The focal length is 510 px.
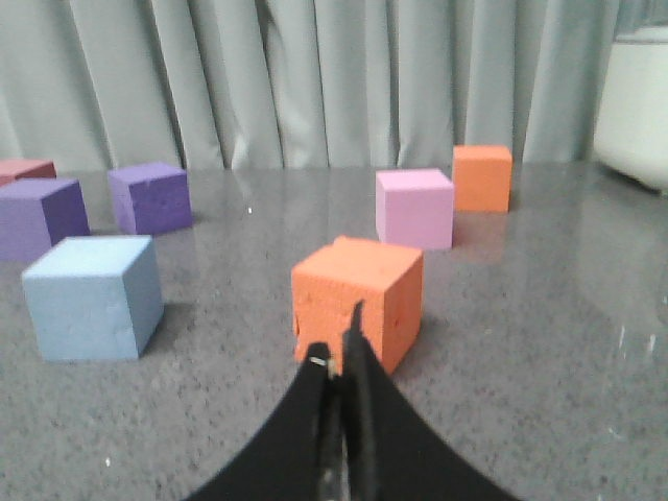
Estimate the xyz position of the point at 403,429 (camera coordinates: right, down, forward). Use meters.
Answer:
(0.011, 0.029, 0.078)

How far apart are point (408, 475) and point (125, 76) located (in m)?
0.771

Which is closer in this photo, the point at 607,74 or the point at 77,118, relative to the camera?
the point at 607,74

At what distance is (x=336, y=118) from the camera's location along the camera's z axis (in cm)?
75.2

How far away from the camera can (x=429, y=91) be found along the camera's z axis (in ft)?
2.399

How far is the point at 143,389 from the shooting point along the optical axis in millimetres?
298

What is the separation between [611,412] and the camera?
10.56 inches

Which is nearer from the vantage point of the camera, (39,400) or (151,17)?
(39,400)

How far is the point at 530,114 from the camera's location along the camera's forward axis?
0.750 metres

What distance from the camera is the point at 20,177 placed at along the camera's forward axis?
540 mm

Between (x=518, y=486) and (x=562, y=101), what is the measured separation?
64.4 cm

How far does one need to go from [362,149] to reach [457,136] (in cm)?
14.4

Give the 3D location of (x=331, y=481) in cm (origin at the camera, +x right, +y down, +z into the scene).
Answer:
(0.0, 3.4, 7.2)

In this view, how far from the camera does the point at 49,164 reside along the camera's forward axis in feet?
1.905

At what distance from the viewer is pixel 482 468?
0.777 feet

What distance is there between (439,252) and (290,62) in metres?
0.401

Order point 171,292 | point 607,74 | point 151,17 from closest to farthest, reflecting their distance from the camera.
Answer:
point 171,292 < point 607,74 < point 151,17
